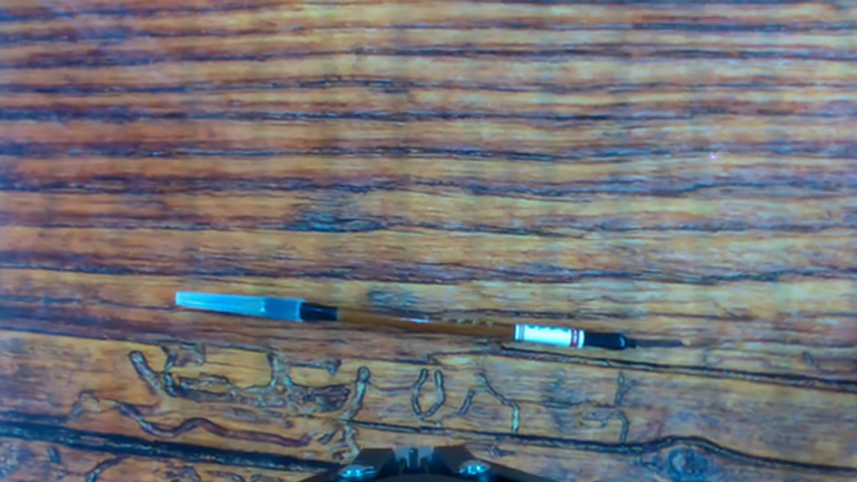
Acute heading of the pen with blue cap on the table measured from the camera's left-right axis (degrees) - 6°
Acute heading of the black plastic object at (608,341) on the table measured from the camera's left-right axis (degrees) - 0°
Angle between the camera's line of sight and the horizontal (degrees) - 83°
